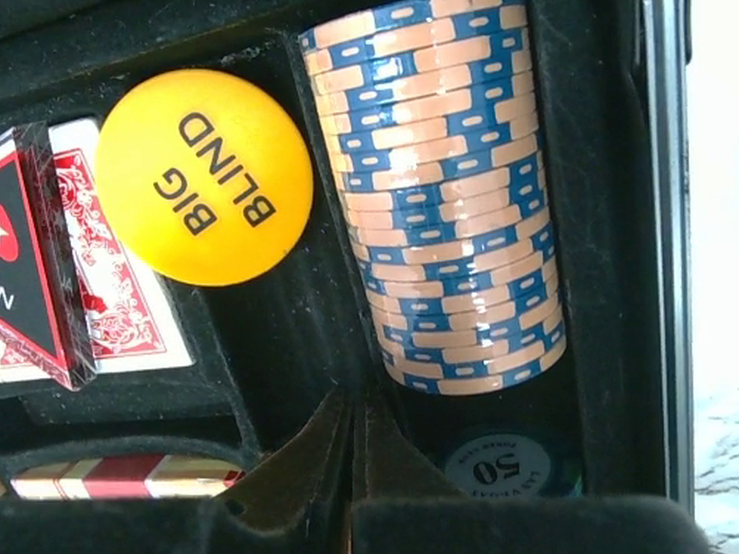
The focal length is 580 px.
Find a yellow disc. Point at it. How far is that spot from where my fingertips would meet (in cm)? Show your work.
Where the fingertips would meet: at (359, 399), depth ≈ 14.9 cm
Yellow disc: at (202, 163), depth ≈ 12.9 cm
Forward = object depth − fingertip depth = 12.9 − 14.9 = -2.0 cm
Right of the fingertips ≈ -3.4 cm
Down from the fingertips ≈ -5.5 cm
Distance = √(forward² + right² + down²) = √((-2.0)² + (-3.4)² + (-5.5)²) = 6.8 cm
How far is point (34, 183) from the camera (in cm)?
13.3
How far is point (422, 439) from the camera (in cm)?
15.7
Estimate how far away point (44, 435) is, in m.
0.20
